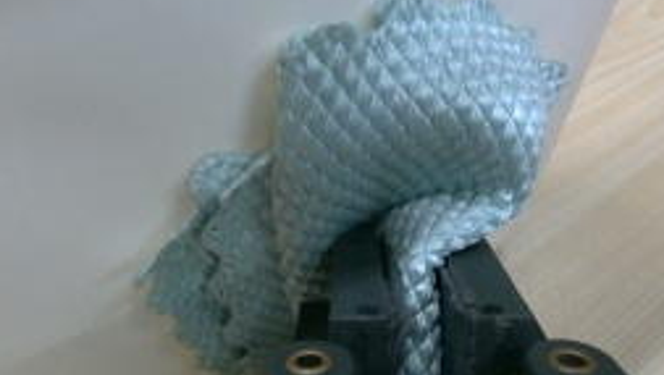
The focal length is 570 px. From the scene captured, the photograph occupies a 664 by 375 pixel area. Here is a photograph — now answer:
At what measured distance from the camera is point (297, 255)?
0.320 feet

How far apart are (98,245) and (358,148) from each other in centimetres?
4.5

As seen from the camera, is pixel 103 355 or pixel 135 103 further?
pixel 103 355

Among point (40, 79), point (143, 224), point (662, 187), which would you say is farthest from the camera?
point (662, 187)

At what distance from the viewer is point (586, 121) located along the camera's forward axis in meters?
0.23

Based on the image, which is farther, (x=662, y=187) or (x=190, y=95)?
(x=662, y=187)

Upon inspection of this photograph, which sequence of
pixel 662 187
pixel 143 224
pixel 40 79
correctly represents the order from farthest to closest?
pixel 662 187, pixel 143 224, pixel 40 79

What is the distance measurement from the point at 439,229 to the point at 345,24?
1.38 inches

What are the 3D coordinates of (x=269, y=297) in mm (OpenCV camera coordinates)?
(-12, 21, 108)

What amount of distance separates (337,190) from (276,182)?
0.034 ft

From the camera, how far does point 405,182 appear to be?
0.09 meters

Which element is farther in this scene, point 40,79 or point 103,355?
point 103,355

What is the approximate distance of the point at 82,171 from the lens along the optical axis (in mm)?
84

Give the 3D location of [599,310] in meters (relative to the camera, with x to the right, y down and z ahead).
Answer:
(0.084, 0.038, 0.171)

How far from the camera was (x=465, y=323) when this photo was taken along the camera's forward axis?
0.07 m

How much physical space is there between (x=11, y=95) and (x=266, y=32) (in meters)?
0.03

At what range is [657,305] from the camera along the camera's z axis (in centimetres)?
17.1

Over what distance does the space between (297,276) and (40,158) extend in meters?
0.04

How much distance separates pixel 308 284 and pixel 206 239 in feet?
0.06

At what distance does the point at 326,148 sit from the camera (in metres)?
0.09

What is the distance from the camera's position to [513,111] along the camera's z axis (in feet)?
0.29

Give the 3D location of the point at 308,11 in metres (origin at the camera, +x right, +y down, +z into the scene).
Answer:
(-0.003, -0.026, 0.085)

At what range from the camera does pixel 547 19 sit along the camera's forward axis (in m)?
0.11
